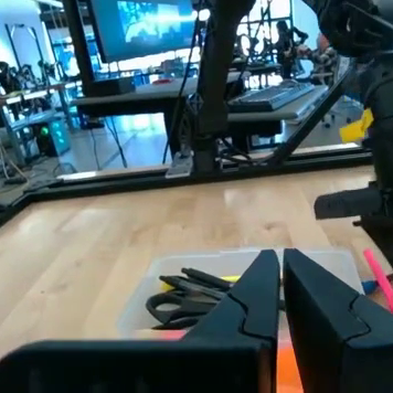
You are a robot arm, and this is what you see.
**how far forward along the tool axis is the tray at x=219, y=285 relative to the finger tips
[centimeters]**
~23.1cm

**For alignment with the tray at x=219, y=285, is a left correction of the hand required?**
yes

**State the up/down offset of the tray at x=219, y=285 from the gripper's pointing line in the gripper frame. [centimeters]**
down: 16.3cm

